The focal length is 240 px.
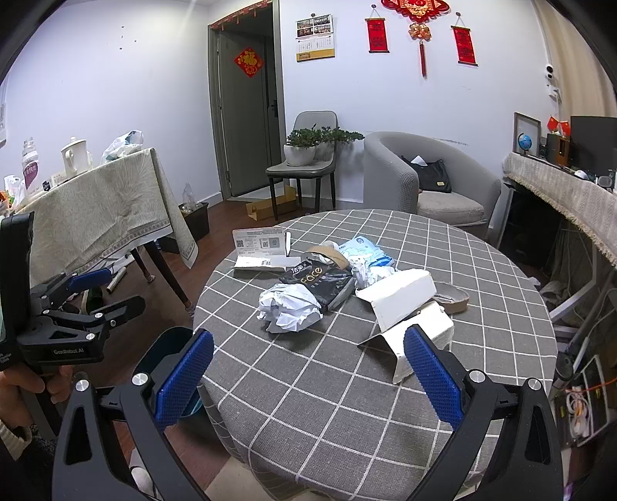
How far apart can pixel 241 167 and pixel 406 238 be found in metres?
2.474

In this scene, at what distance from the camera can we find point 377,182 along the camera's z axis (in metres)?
1.076

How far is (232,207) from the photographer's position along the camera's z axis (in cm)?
219.0

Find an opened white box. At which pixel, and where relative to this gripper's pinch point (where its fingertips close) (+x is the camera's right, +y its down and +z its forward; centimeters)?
[401, 297], offset (7.3, -0.7, 4.7)

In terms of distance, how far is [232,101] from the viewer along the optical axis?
202.8 cm

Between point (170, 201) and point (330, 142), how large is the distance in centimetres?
120.0

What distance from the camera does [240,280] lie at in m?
0.300

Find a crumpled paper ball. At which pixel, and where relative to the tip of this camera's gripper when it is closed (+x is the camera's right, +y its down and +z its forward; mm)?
(289, 308), offset (-16, 6, 72)

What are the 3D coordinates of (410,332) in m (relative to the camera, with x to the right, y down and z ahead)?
(0.050, 0.036, 0.104)

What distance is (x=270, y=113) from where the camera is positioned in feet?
7.944

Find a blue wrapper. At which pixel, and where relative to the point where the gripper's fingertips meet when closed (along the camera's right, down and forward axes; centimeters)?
(363, 251), offset (7.4, -4.8, 18.7)

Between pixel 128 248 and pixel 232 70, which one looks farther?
pixel 232 70

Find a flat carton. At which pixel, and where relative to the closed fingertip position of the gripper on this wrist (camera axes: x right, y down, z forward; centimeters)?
(260, 251), offset (-6.7, -4.9, 20.2)

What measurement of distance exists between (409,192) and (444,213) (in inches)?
9.74

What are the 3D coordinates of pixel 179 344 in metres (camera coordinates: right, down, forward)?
(-0.349, 0.231, 0.549)

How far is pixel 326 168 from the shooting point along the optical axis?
1.411 metres

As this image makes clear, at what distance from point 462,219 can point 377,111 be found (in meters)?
0.967

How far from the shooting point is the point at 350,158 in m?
1.652

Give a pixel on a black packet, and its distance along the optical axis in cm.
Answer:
(320, 281), 26.3 cm

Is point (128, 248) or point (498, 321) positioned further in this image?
point (128, 248)

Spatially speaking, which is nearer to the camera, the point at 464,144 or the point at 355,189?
the point at 464,144

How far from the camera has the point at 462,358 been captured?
0.569 ft
